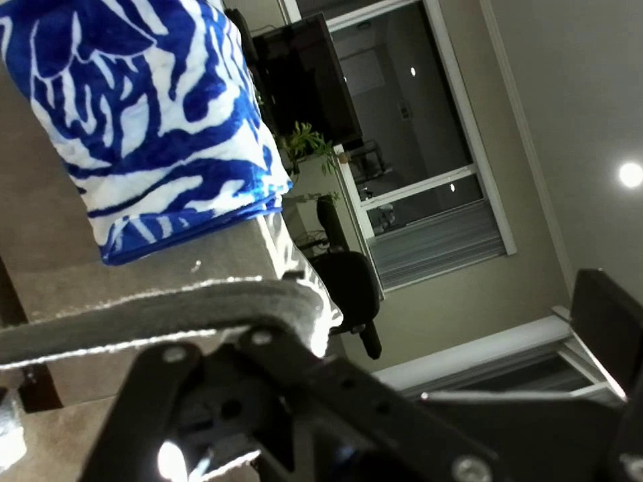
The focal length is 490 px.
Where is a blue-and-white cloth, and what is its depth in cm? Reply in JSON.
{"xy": [127, 67], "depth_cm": 97.8}
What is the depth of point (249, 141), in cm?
106.5
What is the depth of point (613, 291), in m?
0.140
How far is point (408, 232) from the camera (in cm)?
403.5
